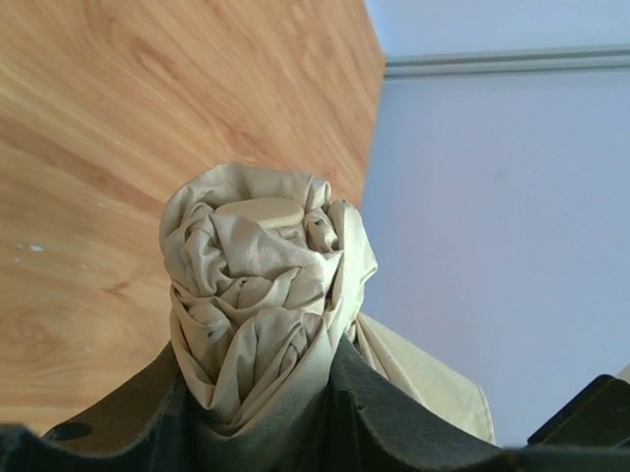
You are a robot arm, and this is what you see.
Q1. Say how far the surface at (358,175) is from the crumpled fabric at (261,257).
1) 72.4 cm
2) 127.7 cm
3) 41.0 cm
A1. 1) 72.4 cm

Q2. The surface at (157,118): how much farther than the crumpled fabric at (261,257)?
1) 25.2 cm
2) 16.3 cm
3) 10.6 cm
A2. 1) 25.2 cm

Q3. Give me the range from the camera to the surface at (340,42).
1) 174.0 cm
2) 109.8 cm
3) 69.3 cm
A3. 3) 69.3 cm

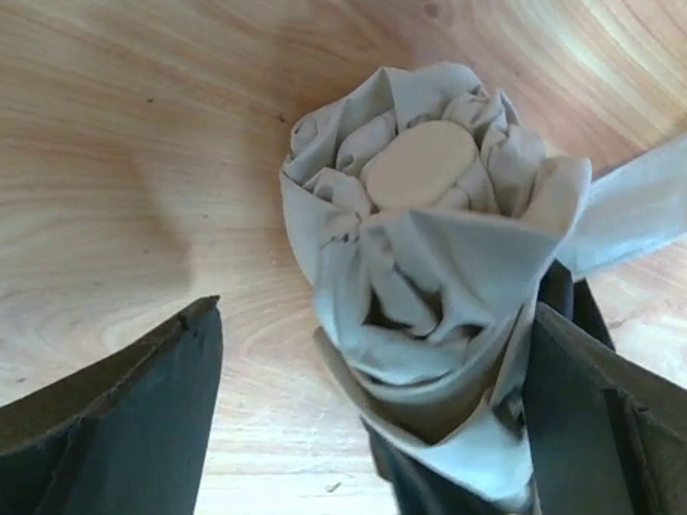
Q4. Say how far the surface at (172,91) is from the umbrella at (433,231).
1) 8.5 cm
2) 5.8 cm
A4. 2) 5.8 cm

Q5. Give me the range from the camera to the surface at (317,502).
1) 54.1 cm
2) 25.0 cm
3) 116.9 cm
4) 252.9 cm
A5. 2) 25.0 cm

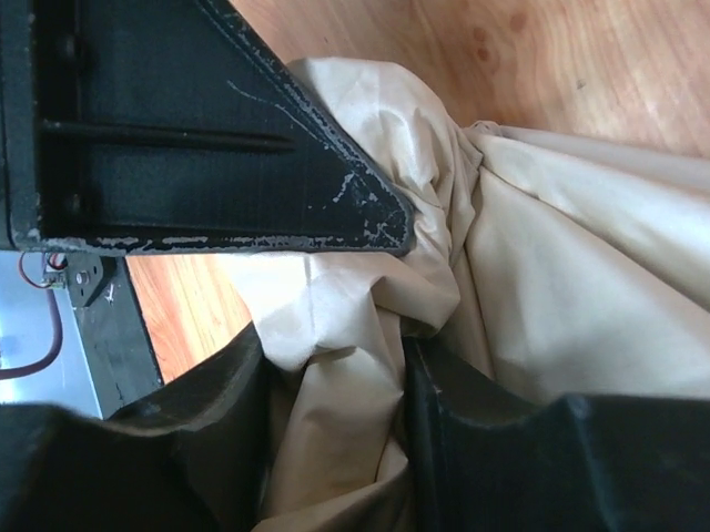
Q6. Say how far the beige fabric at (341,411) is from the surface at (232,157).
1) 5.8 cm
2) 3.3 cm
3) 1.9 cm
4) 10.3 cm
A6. 1) 5.8 cm

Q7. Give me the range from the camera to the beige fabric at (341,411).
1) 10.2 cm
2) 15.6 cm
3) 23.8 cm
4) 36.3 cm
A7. 1) 10.2 cm

